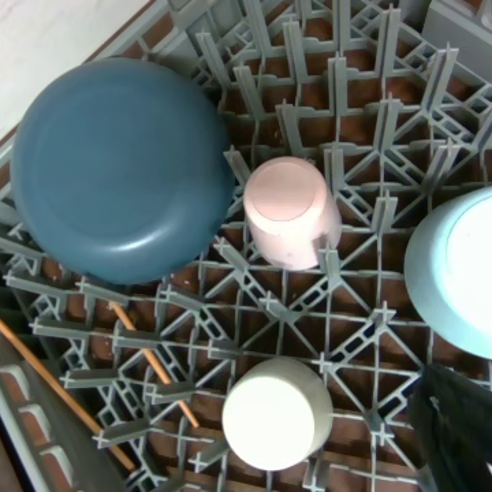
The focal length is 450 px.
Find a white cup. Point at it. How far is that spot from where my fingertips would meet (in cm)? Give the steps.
Where the fingertips would meet: pixel (186, 407), depth: about 9.5 cm
White cup: pixel (275, 416), depth: about 27.3 cm
Forward = object depth - fingertip depth = 27.3 - 9.5 = 17.8 cm
Right of the fingertips: about 5.5 cm
Down from the fingertips: about 7.1 cm
Distance = sqrt(forward^2 + right^2 + down^2) = sqrt(17.8^2 + 5.5^2 + 7.1^2) = 19.9 cm
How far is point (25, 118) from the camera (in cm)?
36.8
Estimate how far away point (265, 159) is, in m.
0.415
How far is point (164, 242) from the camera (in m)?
0.353
